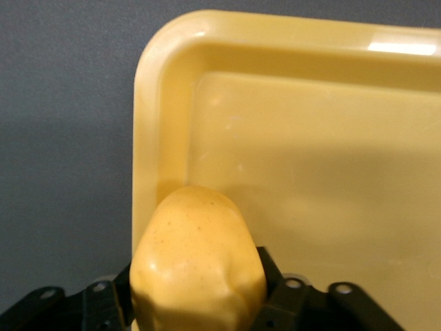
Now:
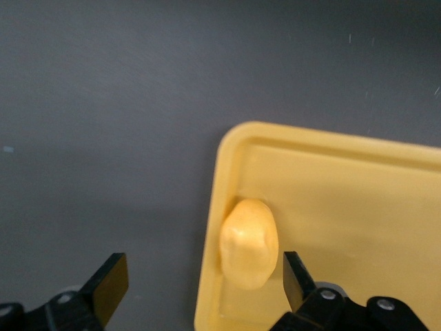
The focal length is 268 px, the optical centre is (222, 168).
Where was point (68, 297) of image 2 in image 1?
on the gripper
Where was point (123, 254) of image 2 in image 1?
on the gripper
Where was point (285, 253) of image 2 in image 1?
on the gripper
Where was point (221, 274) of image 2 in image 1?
hidden
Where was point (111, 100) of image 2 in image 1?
out of view
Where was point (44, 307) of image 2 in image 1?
on the gripper
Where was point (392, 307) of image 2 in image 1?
on the gripper
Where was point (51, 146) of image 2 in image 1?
out of view
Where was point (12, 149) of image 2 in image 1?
out of view
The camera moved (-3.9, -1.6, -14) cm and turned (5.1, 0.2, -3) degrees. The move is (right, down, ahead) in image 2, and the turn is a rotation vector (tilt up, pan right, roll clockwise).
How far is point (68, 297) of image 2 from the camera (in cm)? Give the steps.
In image 1: it moves with the camera, so can't triangulate
Estimated depth ≈ 10.7 cm
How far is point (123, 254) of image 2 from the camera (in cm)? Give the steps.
In image 1: it moves with the camera, so can't triangulate
Estimated depth ≈ 14.7 cm
